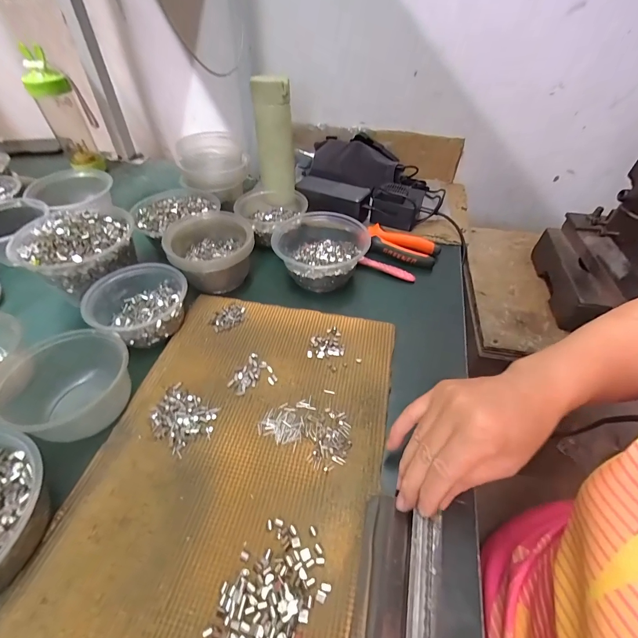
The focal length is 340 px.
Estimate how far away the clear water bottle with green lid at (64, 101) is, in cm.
65.6
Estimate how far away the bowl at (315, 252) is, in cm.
50.6
